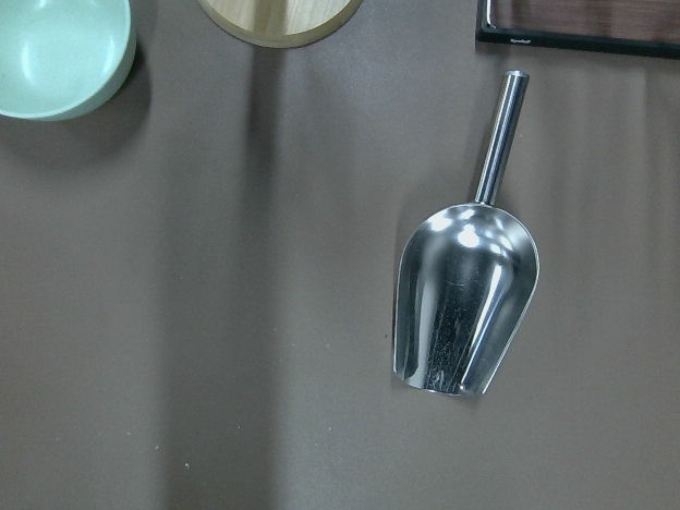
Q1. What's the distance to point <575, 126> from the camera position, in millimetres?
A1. 400 millimetres

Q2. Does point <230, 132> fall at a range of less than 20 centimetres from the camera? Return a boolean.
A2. false

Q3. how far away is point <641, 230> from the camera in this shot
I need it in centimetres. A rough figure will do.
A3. 40 centimetres

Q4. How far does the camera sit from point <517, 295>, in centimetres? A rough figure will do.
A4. 36 centimetres

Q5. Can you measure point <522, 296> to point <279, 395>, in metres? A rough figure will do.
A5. 0.20 metres

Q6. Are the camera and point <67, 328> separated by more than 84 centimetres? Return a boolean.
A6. false

